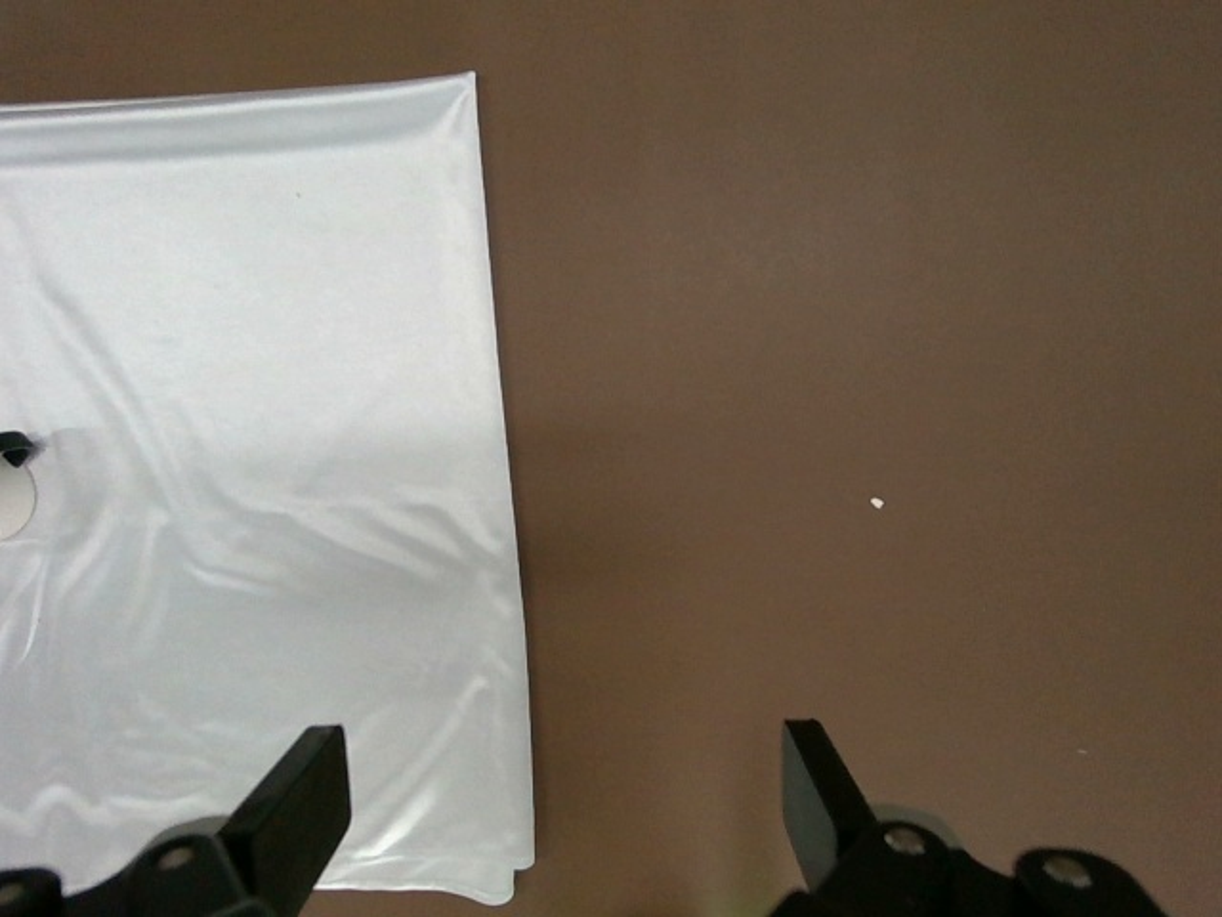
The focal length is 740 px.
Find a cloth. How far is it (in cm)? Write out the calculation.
Position in the image: (249, 383)
Edges: (37, 490), (510, 490)
Size in pixels = 510 - 37 = 473 px
Actual size: about 41.1 cm
Depth = focal length * actual size / size in pixels = 740 * 41.1 / 473 = 64.3 cm
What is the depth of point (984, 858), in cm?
66.3
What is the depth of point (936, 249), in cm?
57.0
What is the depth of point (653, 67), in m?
0.555
